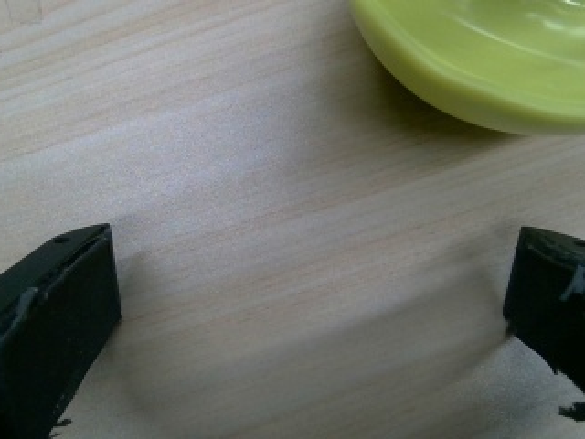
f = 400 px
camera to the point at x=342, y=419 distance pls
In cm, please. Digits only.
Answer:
9
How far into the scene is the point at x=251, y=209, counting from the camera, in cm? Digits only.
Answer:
10
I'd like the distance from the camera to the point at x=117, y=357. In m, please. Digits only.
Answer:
0.09
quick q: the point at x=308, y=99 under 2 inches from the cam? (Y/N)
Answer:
N
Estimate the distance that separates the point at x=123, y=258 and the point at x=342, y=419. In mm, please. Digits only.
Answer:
67
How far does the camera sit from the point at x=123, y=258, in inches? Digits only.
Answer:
4
